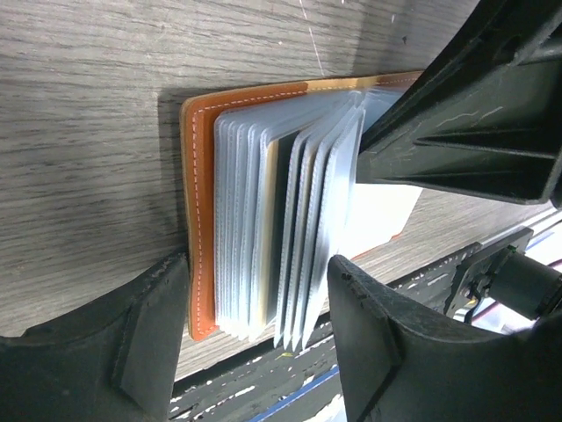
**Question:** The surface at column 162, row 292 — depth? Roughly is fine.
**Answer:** 10 centimetres

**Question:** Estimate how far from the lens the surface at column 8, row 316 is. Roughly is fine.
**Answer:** 11 centimetres

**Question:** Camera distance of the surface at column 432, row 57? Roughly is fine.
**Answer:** 20 centimetres

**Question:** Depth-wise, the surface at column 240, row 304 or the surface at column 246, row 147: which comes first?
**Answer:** The surface at column 246, row 147

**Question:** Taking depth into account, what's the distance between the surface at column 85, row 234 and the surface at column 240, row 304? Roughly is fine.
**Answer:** 6 centimetres

